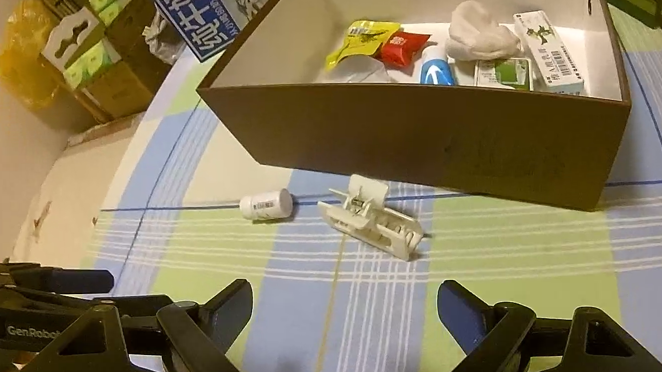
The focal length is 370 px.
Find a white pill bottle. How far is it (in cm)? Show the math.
Pixel: (266, 205)
Opposite edges: (240, 211), (293, 202)
Size in pixels = sqrt((293 - 240)^2 + (211 - 202)^2) = 54 px
Physical size: about 5.3 cm
Distance from the camera = focal length * physical size / size in pixels = 370 * 5.3 / 54 = 36.3 cm
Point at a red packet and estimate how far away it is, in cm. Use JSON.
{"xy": [404, 47], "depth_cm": 39.2}
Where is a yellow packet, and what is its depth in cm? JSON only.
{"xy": [363, 44], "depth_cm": 41.3}
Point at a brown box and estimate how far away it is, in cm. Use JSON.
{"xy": [421, 136], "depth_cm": 25.7}
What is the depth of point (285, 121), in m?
0.31
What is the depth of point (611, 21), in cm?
19.5
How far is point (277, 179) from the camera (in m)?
0.39
